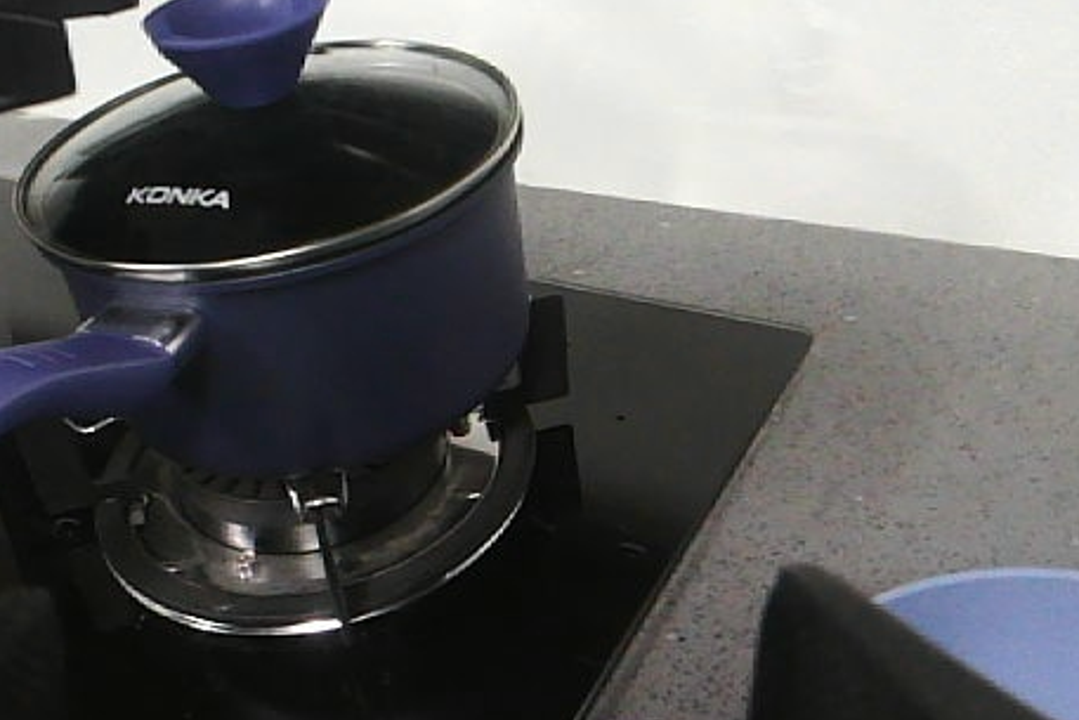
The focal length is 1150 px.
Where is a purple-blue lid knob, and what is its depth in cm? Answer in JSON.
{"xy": [237, 34], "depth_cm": 39.8}
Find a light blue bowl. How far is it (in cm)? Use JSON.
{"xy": [1066, 640], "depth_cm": 29.9}
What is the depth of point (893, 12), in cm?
52.2
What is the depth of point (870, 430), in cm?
45.8
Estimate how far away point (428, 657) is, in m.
0.39
